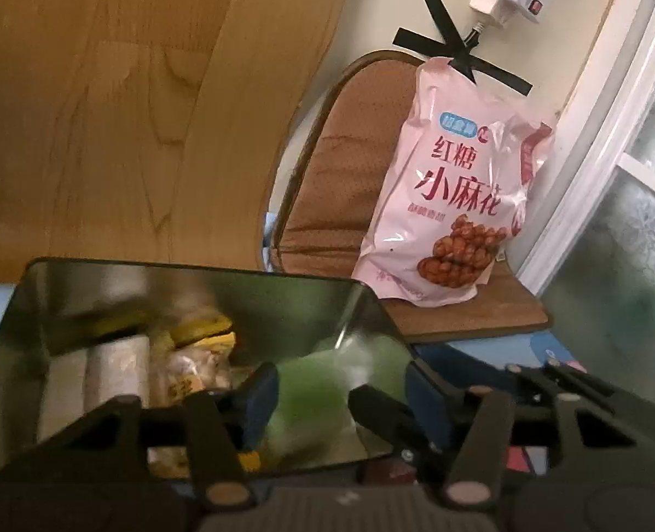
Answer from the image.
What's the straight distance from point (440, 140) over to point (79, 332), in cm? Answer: 29.4 cm.
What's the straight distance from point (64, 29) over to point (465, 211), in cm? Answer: 35.5 cm.
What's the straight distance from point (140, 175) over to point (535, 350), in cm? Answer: 43.5 cm.
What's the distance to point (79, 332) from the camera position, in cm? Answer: 20.0 cm.
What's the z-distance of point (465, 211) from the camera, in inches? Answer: 13.7 in.
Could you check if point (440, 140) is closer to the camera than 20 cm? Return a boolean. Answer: False
